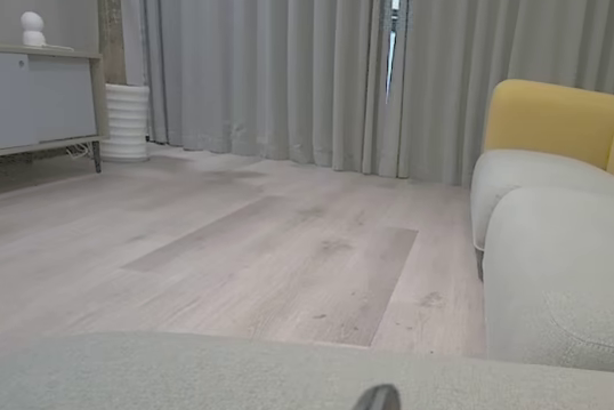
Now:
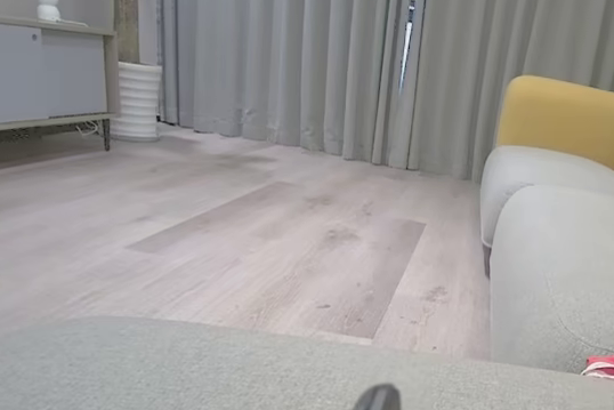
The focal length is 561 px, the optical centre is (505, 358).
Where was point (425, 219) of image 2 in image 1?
[417, 226]
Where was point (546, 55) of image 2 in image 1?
[529, 58]
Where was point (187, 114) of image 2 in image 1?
[176, 133]
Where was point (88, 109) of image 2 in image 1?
[77, 132]
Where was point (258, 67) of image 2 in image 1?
[245, 83]
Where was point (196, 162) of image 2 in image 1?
[188, 180]
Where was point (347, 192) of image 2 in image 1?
[338, 203]
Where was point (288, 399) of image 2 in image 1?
[288, 401]
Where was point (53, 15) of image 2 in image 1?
[38, 40]
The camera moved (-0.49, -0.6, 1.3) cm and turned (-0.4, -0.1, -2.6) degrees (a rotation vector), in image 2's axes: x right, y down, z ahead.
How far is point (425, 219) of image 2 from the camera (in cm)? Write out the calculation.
Match in image 1: (417, 226)
Lens distortion: small
Without the rotation = (417, 226) rotated by (0.4, 0.1, 2.6) degrees = (424, 218)
Shift in x = 424 - 425 = -1 px, too small to triangulate
Estimated depth ≈ 238.5 cm
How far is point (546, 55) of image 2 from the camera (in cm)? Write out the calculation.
Match in image 1: (529, 58)
Lens distortion: small
Without the rotation = (529, 58) rotated by (0.4, 0.1, 2.6) degrees = (544, 54)
Shift in x = 544 - 546 = -2 px, too small to triangulate
Estimated depth ≈ 329.1 cm
